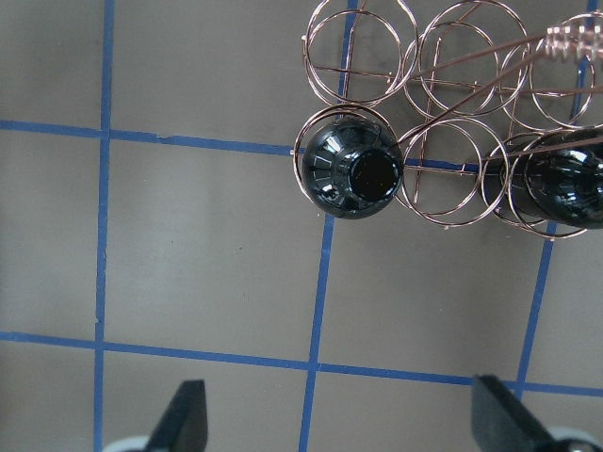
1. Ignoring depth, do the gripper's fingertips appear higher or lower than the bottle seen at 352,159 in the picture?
lower
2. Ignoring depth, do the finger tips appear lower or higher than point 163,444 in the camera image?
higher
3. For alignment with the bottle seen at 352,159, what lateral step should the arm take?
11 millimeters to the right
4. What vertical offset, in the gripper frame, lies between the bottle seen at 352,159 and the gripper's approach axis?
86 millimeters up
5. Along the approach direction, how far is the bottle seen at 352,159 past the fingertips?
57 millimeters
